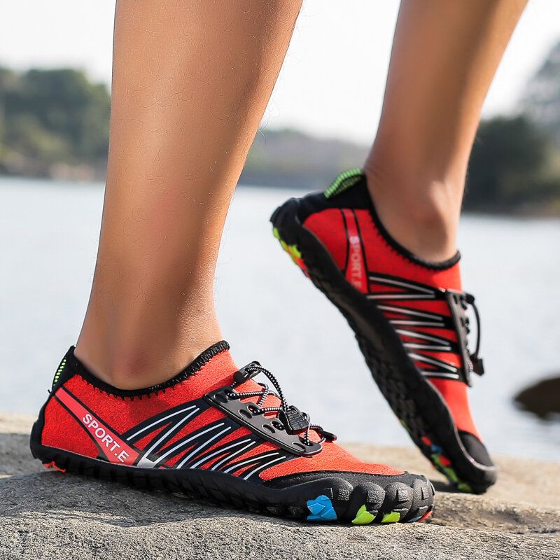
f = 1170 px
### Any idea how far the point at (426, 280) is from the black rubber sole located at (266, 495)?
32.6cm

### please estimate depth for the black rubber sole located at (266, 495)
76.8cm

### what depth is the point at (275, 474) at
77.8cm

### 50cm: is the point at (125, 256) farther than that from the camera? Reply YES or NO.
YES

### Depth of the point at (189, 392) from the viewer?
81.0cm

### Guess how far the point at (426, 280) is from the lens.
102.8cm

